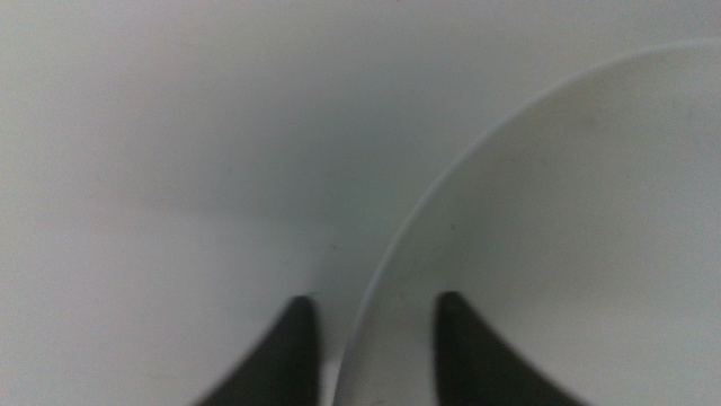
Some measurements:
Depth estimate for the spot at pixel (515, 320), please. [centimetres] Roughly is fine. about 13 cm
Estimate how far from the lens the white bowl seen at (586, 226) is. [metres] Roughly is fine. about 0.14 m
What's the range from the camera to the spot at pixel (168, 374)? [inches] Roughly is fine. about 5 in
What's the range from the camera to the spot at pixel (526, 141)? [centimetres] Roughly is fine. about 13 cm
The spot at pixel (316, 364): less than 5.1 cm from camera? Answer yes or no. no
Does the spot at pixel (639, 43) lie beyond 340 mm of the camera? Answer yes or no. no
